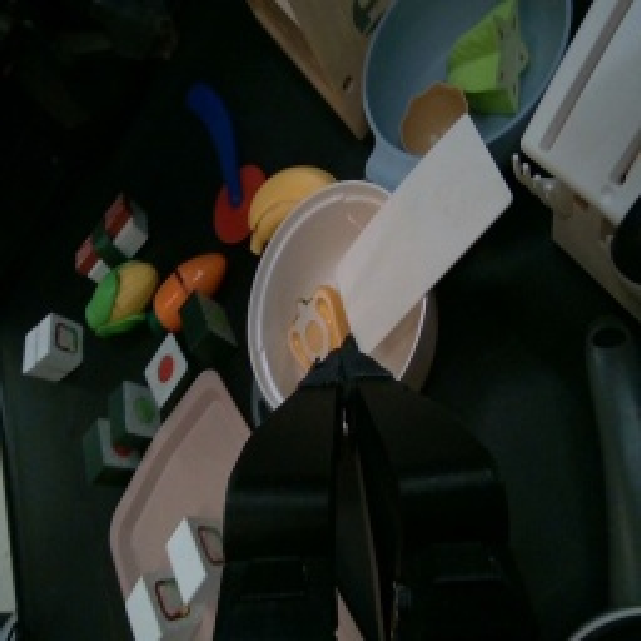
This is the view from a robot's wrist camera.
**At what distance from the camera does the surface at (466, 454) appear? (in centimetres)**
Approximately 7.6 cm.

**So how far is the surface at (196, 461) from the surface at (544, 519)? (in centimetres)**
Approximately 24.9 cm.

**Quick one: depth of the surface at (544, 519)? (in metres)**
Approximately 0.199 m.

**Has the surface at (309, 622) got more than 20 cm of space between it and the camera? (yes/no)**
No.

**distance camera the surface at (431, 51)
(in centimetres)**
Approximately 28.2 cm.

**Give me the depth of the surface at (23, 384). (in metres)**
Approximately 0.516 m.

